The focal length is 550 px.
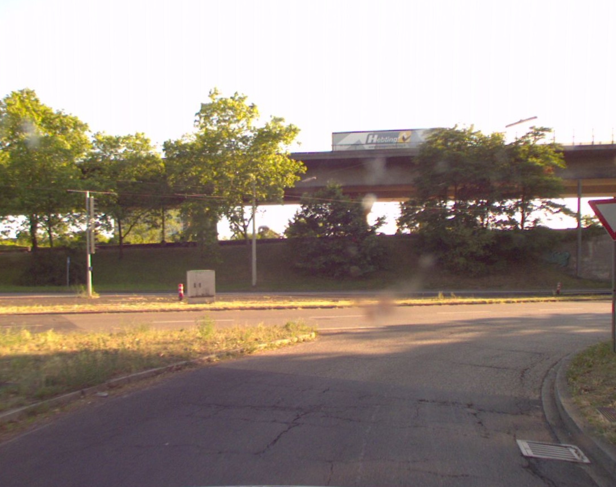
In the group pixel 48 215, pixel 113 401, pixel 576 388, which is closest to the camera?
pixel 113 401

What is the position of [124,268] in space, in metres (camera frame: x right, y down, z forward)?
(-18.82, 2.55, 53.33)

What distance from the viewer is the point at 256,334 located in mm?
12994

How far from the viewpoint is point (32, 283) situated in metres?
43.2

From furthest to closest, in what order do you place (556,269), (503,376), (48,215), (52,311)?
(556,269)
(48,215)
(52,311)
(503,376)

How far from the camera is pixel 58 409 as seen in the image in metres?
5.94

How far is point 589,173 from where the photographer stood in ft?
224

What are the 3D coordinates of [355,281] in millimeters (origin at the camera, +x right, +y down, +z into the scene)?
(4130, 3618, 52419)

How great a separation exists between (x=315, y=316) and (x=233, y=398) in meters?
13.2

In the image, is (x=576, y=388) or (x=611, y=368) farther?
(x=611, y=368)

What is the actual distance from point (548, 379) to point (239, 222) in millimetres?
39923

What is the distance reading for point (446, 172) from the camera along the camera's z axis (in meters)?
54.6

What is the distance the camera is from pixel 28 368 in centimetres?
754

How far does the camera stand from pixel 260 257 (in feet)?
192

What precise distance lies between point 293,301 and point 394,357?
1671cm

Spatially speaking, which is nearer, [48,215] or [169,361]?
[169,361]

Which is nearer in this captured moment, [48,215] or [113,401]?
[113,401]

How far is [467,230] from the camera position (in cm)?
5218

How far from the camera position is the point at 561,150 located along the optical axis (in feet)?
212

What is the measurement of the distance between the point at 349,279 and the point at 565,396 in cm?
4537

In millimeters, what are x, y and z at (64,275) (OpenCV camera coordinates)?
(-20769, 2644, 43995)

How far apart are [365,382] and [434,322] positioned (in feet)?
36.5

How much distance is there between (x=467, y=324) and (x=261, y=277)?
35226 mm
